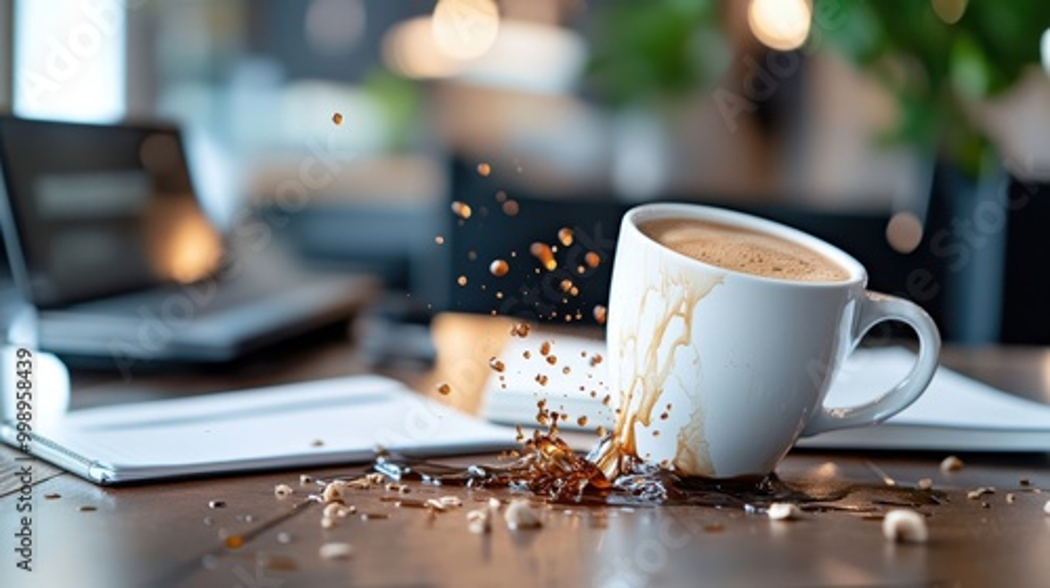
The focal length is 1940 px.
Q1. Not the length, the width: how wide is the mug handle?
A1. I'd say 3.1 cm.

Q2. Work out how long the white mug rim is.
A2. I'd put the white mug rim at 8.7 cm.

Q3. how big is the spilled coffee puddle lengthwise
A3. It's 20.1 cm long.

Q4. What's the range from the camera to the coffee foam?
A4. The camera is 68.6 cm from the coffee foam.

